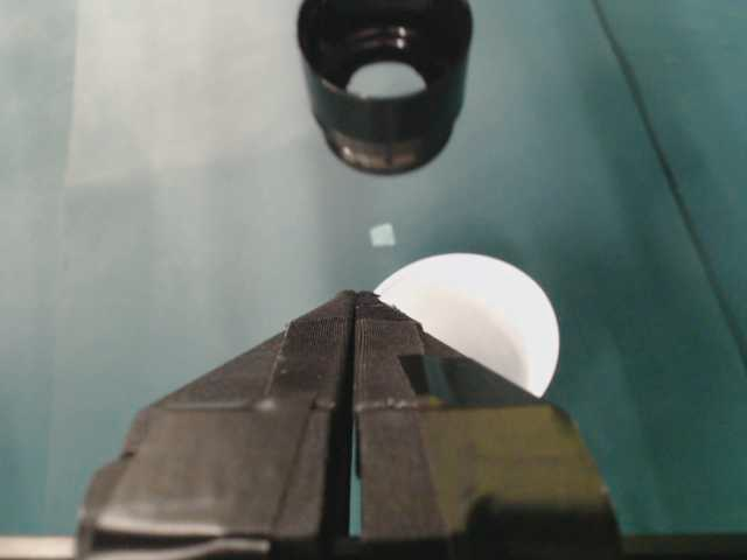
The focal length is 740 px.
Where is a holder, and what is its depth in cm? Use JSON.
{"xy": [384, 82], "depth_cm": 44.0}
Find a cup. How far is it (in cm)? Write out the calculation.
Location: (479, 316)
Endpoints: (409, 264), (558, 350)
Size in pixels = sqrt((558 - 409)^2 + (350 - 264)^2) = 172 px
Real size ≈ 7.2 cm
Depth = focal length * real size / size in pixels = 740 * 7.2 / 172 = 31.0 cm
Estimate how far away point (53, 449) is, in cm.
36.3
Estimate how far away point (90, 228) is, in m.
0.427
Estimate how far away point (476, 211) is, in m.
0.391
